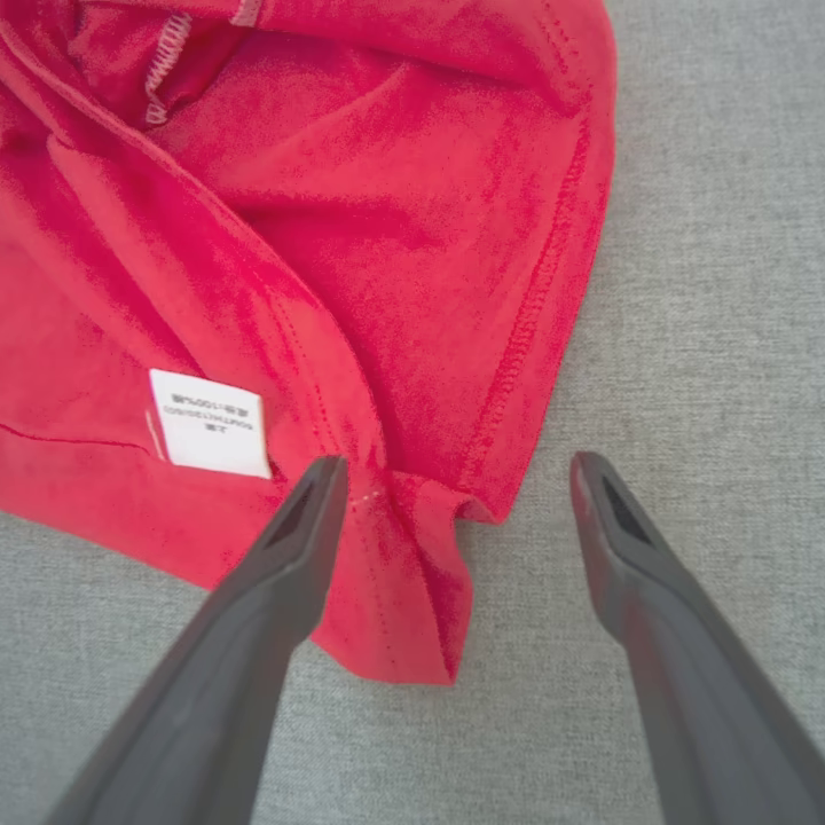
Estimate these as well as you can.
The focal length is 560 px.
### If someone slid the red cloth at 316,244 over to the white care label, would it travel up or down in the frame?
Down

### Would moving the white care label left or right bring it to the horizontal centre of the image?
Right

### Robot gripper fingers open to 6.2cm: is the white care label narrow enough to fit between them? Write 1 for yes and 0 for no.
1

